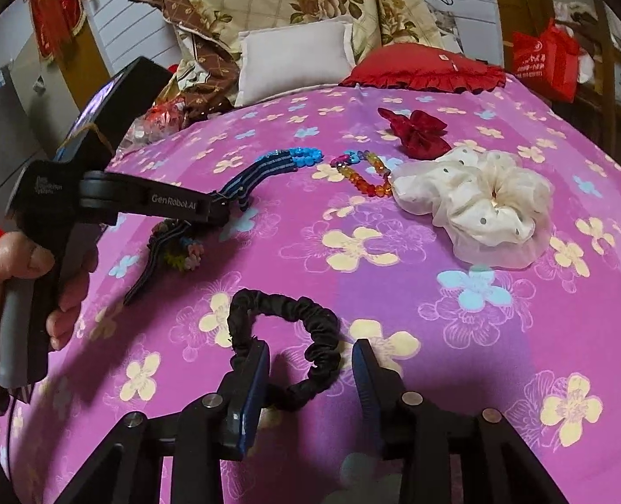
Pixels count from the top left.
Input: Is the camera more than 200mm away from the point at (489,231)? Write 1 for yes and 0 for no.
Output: 0
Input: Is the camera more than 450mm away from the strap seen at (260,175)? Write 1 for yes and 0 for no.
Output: 0
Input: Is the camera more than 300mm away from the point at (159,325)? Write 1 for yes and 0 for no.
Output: 0
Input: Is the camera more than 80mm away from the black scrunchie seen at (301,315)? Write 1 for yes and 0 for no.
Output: 1
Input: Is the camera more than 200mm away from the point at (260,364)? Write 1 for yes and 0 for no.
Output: 0
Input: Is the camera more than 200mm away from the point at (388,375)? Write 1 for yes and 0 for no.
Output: 0
